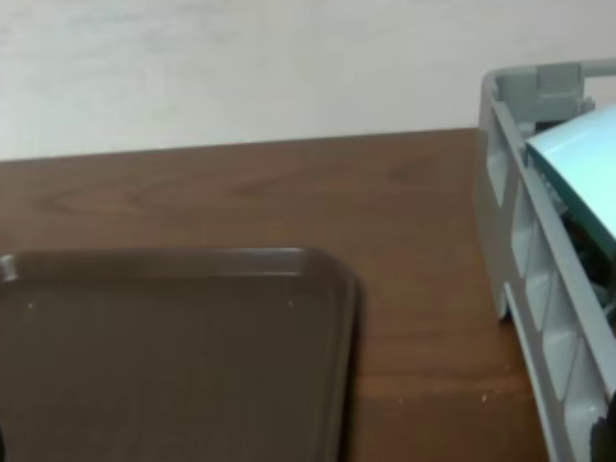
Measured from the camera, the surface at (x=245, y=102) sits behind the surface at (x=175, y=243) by 0.129 metres.
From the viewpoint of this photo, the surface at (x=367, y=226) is 0.466 metres away.
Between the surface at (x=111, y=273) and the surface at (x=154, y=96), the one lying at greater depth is the surface at (x=154, y=96).
